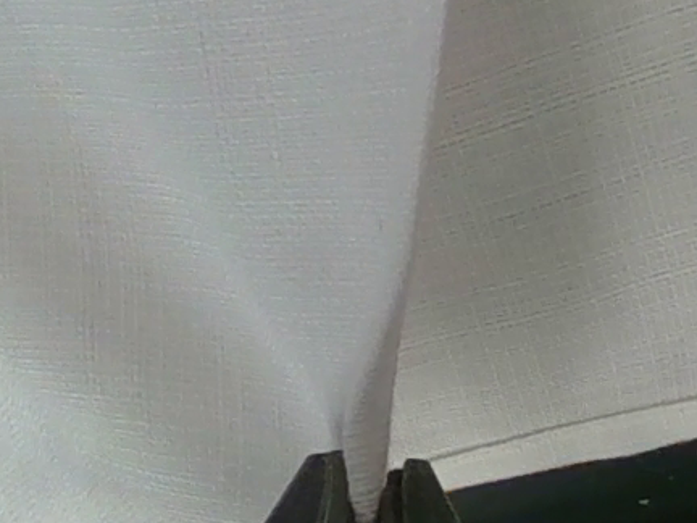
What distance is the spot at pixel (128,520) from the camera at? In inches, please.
The camera is 9.9 inches from the spot at pixel (128,520).
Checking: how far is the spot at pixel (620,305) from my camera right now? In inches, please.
The spot at pixel (620,305) sits about 7.8 inches away.
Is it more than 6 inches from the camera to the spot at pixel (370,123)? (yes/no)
yes
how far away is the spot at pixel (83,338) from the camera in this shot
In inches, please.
Looks like 8.9 inches.
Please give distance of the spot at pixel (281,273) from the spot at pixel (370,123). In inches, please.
Looks like 1.4 inches.
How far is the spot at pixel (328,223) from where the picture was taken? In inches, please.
Close to 7.9 inches.
